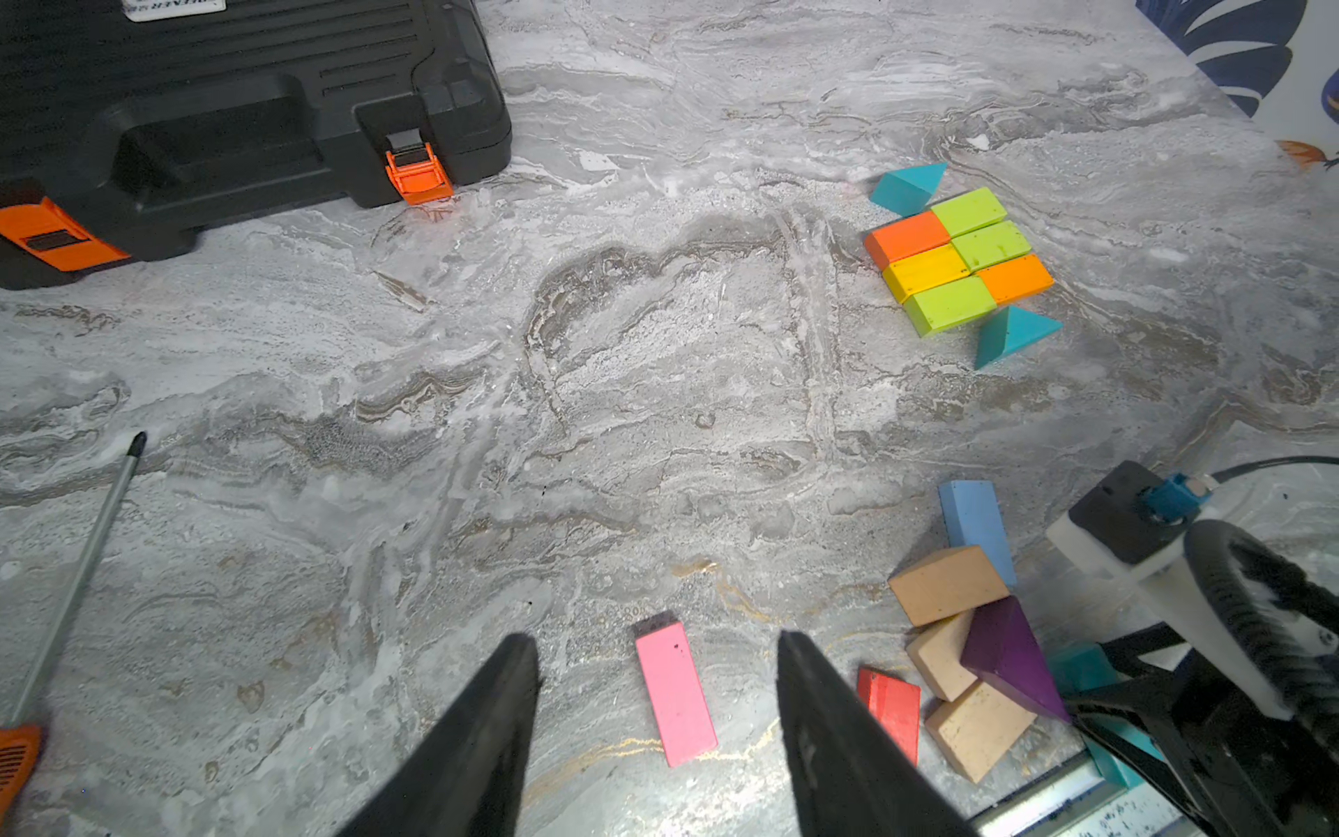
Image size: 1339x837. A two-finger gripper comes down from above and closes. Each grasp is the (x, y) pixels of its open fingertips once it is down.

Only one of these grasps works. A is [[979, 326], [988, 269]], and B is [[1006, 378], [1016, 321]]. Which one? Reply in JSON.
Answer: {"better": "B", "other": "finger_hits_object"}

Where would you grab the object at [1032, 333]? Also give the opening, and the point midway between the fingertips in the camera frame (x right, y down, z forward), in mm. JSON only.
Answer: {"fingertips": [[976, 310], [1024, 367]], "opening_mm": 51, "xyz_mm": [257, -40, 353]}

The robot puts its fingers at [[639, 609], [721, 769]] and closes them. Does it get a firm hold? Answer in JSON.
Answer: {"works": true}

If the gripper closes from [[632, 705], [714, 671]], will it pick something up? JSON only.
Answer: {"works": true}

